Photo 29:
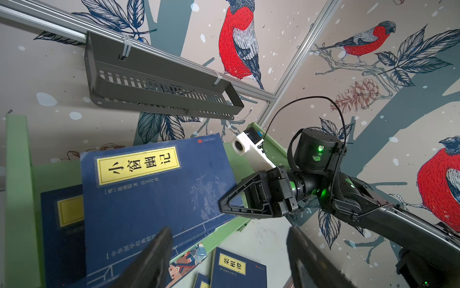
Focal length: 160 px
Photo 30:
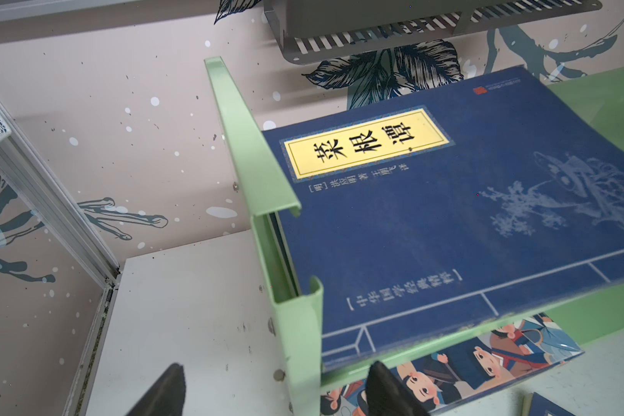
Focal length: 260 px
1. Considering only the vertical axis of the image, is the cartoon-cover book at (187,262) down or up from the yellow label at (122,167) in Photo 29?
down
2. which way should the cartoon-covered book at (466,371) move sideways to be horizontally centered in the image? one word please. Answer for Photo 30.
left
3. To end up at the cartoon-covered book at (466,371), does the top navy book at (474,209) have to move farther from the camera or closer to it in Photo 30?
farther
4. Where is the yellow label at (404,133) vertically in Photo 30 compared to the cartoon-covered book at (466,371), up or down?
up
